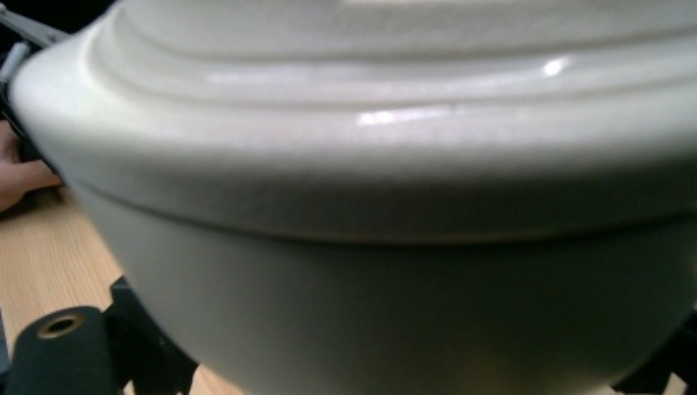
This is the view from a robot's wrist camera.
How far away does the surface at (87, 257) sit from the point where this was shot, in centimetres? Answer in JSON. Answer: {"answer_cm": 27.7}
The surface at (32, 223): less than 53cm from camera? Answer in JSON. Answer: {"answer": true}
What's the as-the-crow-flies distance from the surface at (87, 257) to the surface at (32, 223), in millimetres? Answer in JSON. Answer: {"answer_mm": 82}
